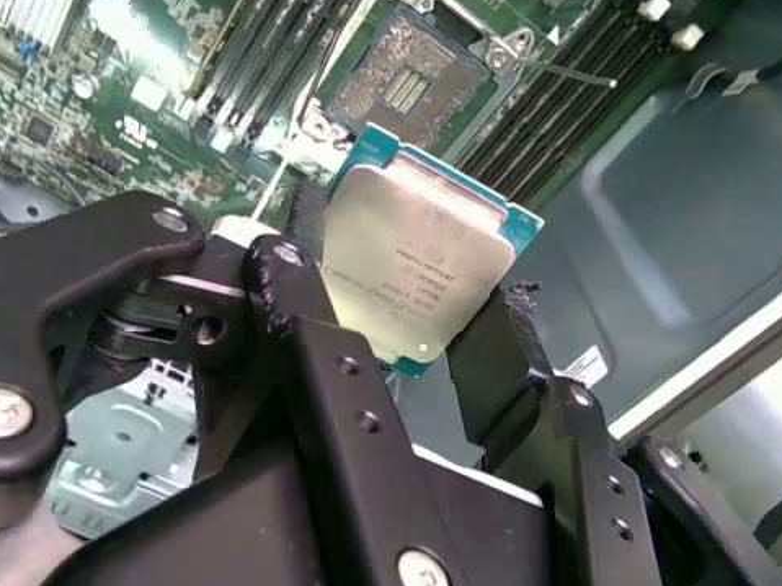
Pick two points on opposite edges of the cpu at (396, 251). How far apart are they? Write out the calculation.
Actual span: about 4.2 cm
Endpoints: (325, 209), (484, 303)
Span in pixels = sqrt((484 - 325)^2 + (303 - 209)^2) = 185 px
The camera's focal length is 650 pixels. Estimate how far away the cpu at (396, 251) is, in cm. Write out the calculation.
Depth = focal length * actual span / span in pixels = 650 * 4.2 / 185 = 14.8 cm
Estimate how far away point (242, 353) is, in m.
0.108
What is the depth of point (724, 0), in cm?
26.7
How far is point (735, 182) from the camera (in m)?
0.226
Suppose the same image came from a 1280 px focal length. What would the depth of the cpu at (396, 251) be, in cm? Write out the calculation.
Depth = focal length * actual span / span in pixels = 1280 * 4.2 / 185 = 29.1 cm
